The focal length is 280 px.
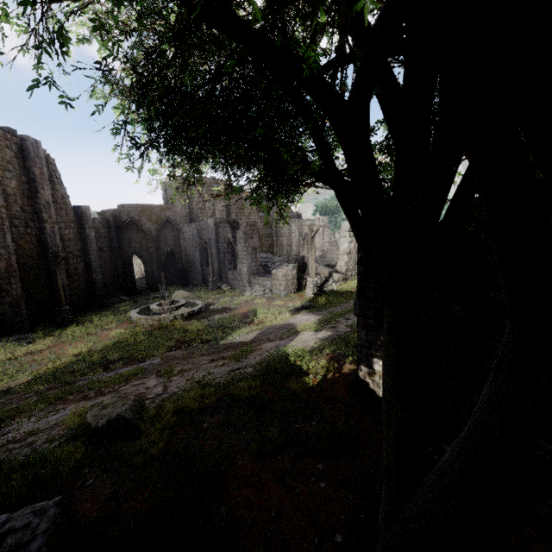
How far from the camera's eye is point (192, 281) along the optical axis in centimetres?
3403

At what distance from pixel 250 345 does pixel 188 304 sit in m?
8.48

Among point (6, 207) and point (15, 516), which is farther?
point (6, 207)

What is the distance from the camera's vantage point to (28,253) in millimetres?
17750

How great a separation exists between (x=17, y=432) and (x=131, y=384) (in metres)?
2.76

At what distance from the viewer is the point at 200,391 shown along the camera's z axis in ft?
26.2

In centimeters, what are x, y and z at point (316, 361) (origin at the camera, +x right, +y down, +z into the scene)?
(140, 300, 963)

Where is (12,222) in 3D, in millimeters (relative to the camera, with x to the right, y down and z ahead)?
(-15976, -3216, 16734)

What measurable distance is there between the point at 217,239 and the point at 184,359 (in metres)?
17.5

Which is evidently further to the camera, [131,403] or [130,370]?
[130,370]

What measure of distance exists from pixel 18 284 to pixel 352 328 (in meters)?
19.1

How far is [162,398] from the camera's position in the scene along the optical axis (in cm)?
787

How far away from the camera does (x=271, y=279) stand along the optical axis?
20.5 m

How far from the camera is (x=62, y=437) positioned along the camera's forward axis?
6758 mm

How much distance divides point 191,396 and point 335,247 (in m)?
28.4

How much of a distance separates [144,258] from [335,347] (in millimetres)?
27811

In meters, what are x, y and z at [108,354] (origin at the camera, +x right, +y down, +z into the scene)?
(-7.16, 3.33, 11.77)

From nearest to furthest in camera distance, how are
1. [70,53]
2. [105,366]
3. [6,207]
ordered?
[70,53], [105,366], [6,207]

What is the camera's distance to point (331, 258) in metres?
34.3

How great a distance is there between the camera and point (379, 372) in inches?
273

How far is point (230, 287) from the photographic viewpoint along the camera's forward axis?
77.5ft

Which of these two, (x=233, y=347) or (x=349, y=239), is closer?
(x=233, y=347)

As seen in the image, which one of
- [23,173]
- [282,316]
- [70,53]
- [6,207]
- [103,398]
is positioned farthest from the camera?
[23,173]
